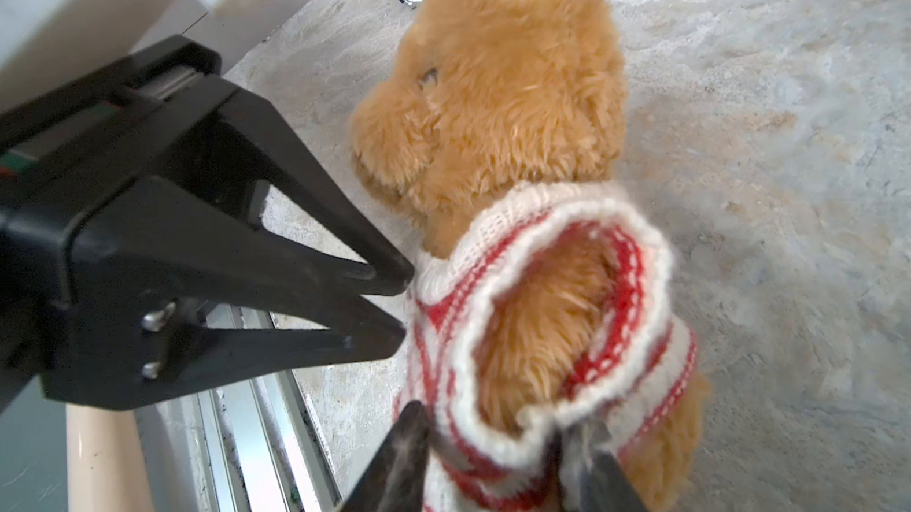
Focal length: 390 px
Toward the striped red-and-white knit sweater at 490,471, the teddy bear at 548,338 must move in the image in this vertical direction: down.
The correct sideways move for the gripper to avoid the teddy bear at 548,338 is to the left.
